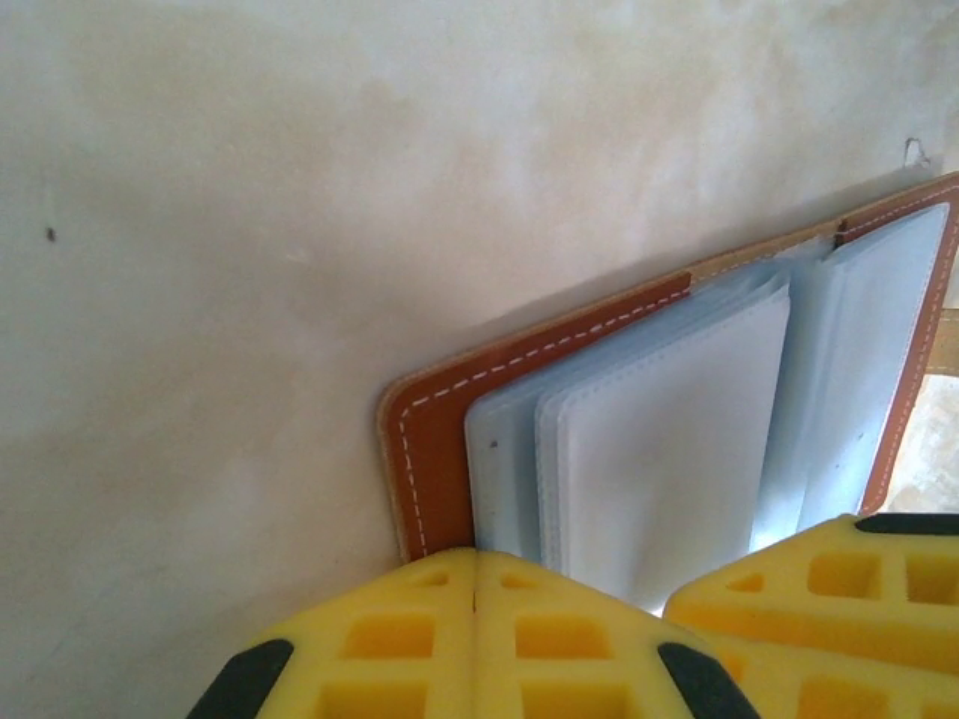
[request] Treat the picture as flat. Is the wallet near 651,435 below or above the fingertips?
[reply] Above.
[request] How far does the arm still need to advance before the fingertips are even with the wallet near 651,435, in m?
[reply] 0.009 metres.
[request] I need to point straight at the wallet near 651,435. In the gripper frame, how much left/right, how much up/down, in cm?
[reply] 2.7 centimetres right, 2.2 centimetres up.
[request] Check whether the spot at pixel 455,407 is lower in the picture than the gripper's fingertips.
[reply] No.
